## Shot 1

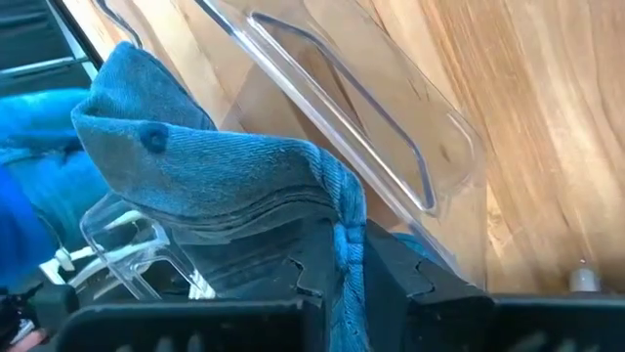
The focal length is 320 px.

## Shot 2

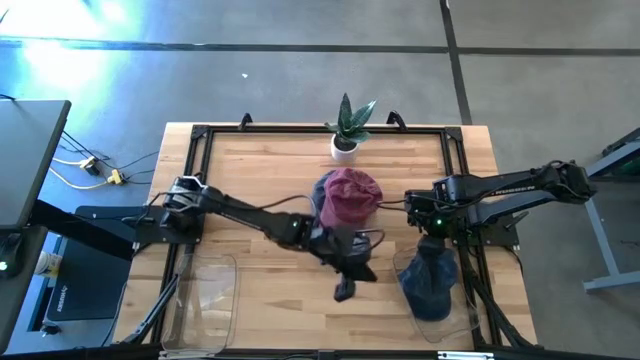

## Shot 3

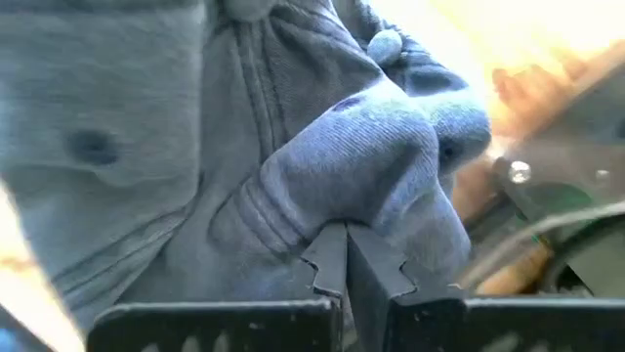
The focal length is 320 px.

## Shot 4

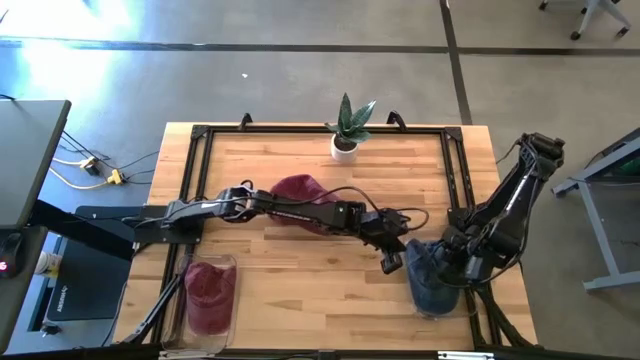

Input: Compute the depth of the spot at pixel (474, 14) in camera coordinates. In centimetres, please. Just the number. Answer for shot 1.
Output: 13.9
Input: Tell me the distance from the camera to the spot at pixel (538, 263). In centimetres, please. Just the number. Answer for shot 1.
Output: 18.1
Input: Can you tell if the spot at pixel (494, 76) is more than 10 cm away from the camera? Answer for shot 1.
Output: Yes.
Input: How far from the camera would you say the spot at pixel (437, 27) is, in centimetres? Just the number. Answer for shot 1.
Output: 14.9
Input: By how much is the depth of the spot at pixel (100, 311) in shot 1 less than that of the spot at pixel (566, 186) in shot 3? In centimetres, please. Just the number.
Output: 11.4
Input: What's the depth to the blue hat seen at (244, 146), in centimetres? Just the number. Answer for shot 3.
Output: 13.4
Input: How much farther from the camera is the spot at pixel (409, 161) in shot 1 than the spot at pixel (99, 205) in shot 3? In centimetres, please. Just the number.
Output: 7.9
